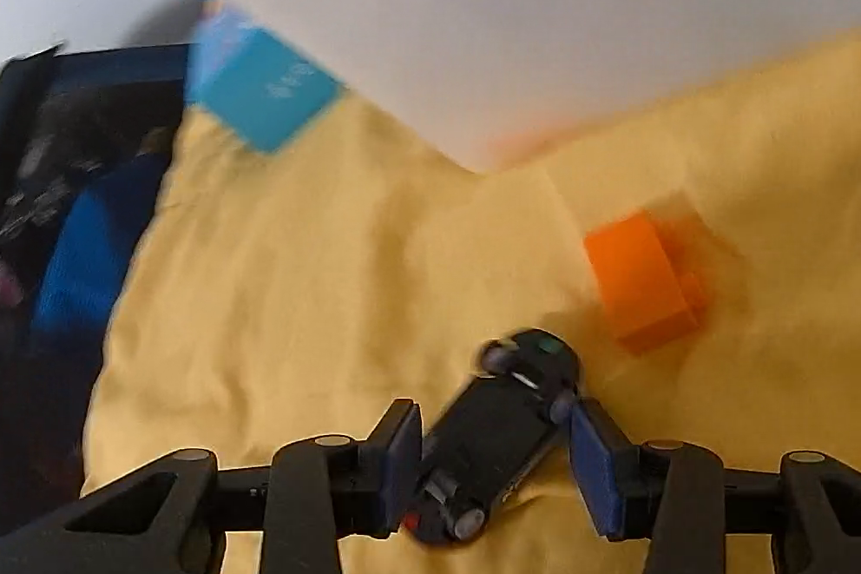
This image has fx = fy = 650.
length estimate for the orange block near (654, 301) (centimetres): 3
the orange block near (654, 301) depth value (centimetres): 15
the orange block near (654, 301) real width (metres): 0.02
